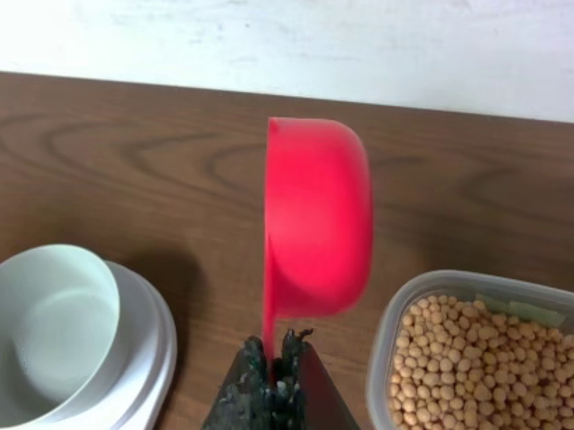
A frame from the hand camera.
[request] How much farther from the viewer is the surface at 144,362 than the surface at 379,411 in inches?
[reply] 2.4 inches
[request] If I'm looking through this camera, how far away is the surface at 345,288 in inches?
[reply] 3.9 inches
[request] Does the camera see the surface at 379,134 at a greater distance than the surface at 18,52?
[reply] No
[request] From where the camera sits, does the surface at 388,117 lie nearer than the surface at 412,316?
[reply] No
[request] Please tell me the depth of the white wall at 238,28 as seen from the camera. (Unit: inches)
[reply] 17.3 inches
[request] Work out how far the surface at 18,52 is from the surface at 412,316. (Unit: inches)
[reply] 22.2 inches
